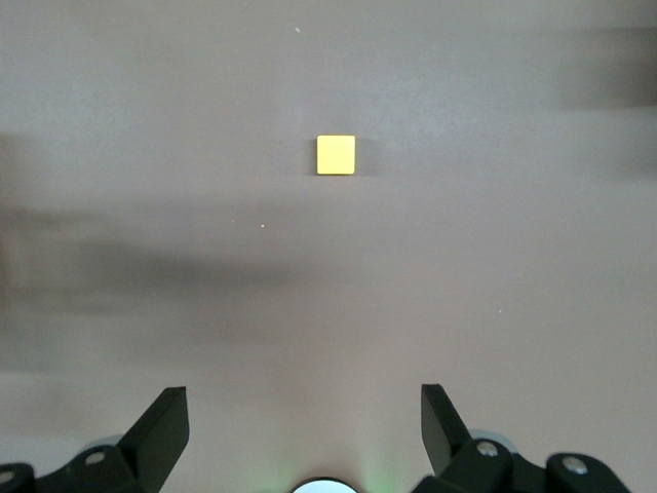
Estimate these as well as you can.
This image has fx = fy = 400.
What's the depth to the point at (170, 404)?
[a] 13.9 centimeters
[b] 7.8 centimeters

[a]

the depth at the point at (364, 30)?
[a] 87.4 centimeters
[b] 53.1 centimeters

[b]

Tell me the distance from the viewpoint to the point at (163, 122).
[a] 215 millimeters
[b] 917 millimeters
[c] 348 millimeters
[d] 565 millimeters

[d]

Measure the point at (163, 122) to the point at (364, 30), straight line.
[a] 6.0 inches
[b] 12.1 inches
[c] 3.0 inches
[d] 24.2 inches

[b]

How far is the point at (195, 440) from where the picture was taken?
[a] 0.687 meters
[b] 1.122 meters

[a]

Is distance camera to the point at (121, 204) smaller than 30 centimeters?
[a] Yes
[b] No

[b]

